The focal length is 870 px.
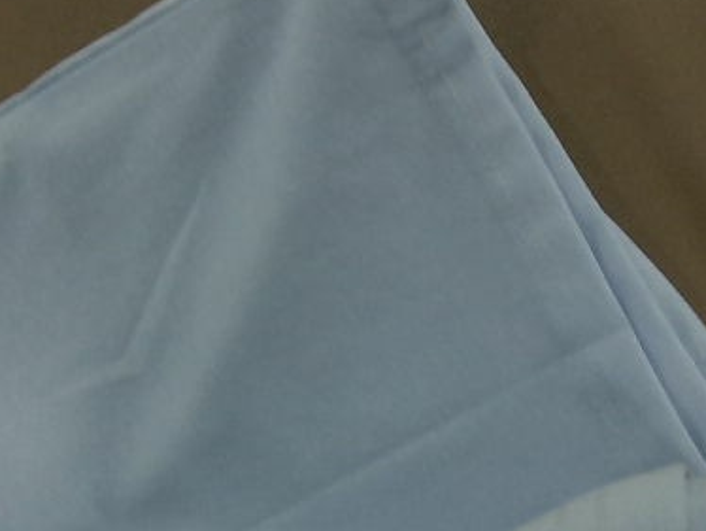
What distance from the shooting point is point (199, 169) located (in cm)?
24.8

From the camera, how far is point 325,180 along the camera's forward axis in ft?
0.793

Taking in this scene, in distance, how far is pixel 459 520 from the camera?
241 millimetres

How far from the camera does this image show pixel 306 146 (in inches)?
9.52

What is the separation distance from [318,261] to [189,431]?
2.46 inches

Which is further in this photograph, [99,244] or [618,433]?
[99,244]

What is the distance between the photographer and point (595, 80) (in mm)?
231

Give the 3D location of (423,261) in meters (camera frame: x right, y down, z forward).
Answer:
(0.019, -0.001, 0.240)

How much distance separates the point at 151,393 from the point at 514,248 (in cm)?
11.2

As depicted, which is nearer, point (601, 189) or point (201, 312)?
point (601, 189)

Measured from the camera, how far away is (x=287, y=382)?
9.80 inches

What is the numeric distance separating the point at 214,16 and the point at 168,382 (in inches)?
4.17

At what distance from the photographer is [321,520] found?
0.252 metres

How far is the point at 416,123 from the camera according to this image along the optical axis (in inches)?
9.37

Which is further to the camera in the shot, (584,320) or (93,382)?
(93,382)

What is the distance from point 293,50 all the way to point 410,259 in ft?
0.220

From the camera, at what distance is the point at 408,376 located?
242 millimetres

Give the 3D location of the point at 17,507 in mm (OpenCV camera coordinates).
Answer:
(-99, 71, 266)

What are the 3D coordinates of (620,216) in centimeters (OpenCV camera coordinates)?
(7.2, -1.3, 23.3)

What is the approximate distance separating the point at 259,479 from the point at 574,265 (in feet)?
0.350

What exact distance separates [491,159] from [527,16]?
0.132 feet
